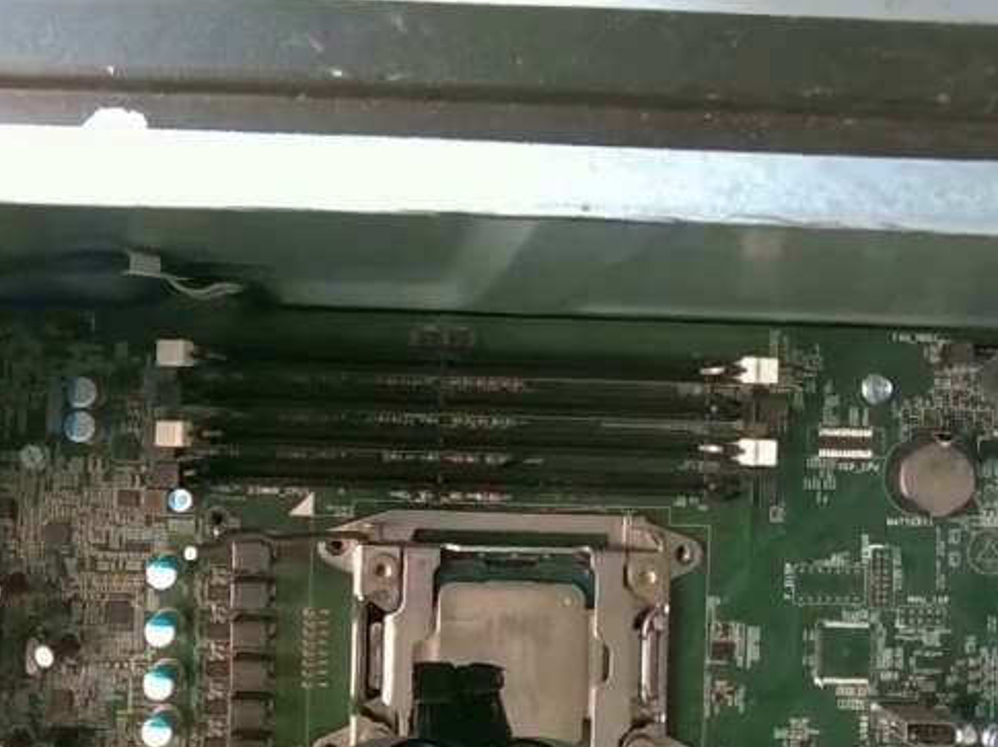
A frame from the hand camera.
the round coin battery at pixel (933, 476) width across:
2 centimeters
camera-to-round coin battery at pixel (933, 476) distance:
22 centimeters
